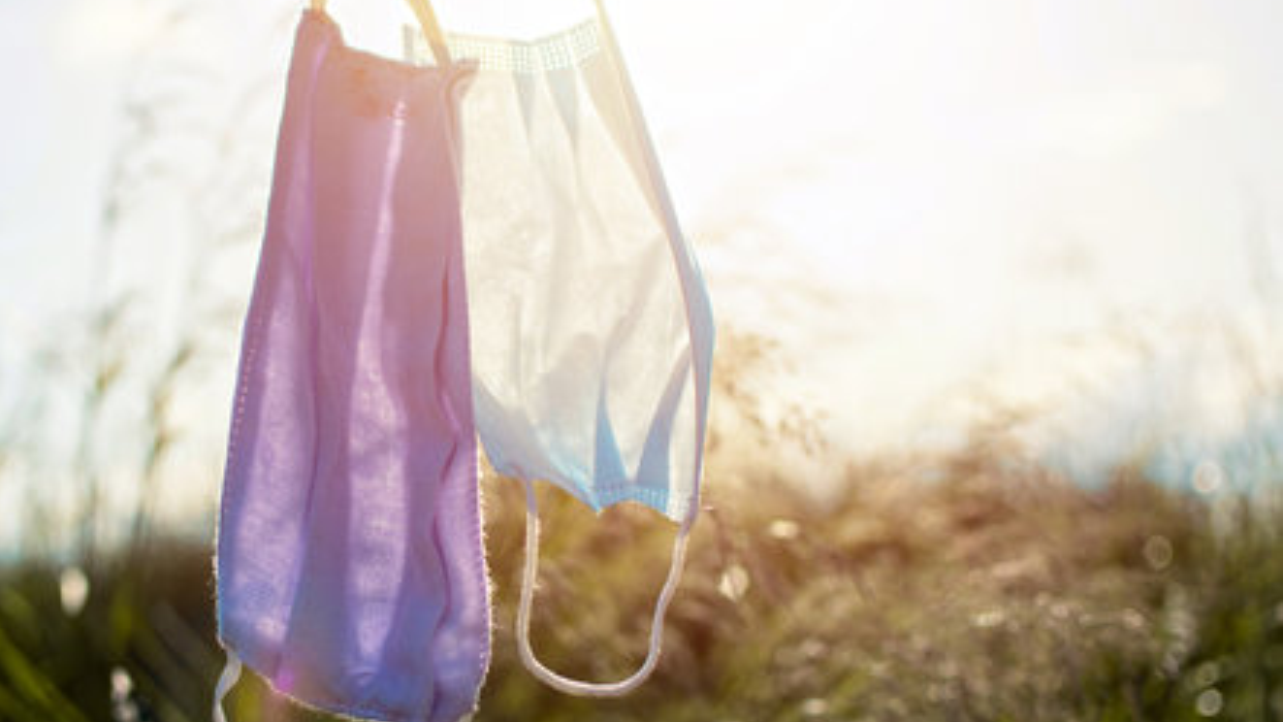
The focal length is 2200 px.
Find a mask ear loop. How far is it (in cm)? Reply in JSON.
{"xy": [530, 592], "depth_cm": 77.4}
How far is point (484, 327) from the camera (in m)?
0.806
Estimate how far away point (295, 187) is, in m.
0.777
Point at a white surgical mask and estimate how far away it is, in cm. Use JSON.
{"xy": [577, 289], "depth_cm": 81.0}
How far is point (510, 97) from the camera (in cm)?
81.6
